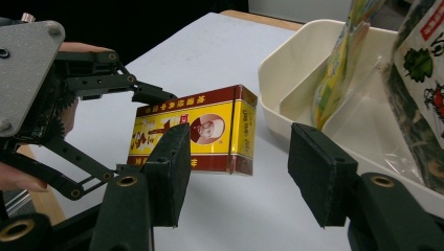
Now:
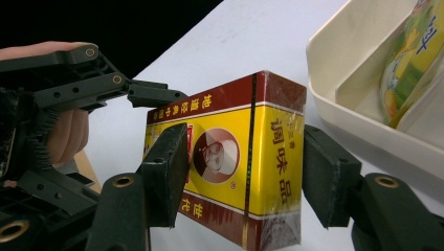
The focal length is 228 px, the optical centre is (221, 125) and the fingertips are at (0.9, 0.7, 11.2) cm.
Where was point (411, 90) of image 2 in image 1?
[326, 103]
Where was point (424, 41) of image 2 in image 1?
[334, 69]
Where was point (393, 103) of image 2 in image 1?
[318, 114]
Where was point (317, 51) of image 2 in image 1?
[266, 74]
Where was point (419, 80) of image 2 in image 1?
[331, 95]
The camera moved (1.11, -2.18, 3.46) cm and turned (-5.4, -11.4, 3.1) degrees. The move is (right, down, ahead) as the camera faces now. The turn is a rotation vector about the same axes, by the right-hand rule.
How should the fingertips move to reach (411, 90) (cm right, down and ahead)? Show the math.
Match in image 1: (326, 103)
Lens distortion: small
Without the rotation = (326, 103) rotated by (5.4, 11.4, -3.1) degrees = (388, 69)
Disparity in x = 388 - 411 = -23 px
Pixels from centre = 388 - 221 = 167 px
Depth = (focal length * move right - pixels from centre * move ahead) / disparity = (228 * 1.11 - 167 * 3.46) / (-23) = (253.08 - 577.82) / (-23) = -324.74 / (-23) = 14.1 cm
Right of the camera ~ 11.9 cm
Down from the camera ~ -2.2 cm
Offset = (right, down, depth) - fingertips = (11.9, -2.2, 14.1) - (0.9, 0.7, 11.2) = (11.0, -2.9, 2.9) cm
Between the fingers? no
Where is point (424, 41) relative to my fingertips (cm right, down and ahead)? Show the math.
Match in image 1: (334, 69)
Lens distortion: small
Without the rotation = (334, 69) rotated by (5.4, 11.4, -3.1) degrees = (398, 28)
Disparity in x = 398 - 424 = -26 px
Pixels from centre = 398 - 221 = 177 px
Depth = (focal length * move right - pixels from centre * move ahead) / disparity = (228 * 1.11 - 177 * 3.46) / (-26) = (253.08 - 612.42) / (-26) = -359.34 / (-26) = 13.8 cm
Right of the camera = (x - centre x) * depth / focal length = (424 - 221) * 13.8 / 228 = 12.3 cm
Down from the camera = (y - centre y) * depth / focal length = (41 - 125) * 13.8 / 228 = -5.1 cm
Offset = (right, down, depth) - fingertips = (12.3, -5.1, 13.8) - (0.9, 0.7, 11.2) = (11.4, -5.8, 2.6) cm
Between the fingers? no
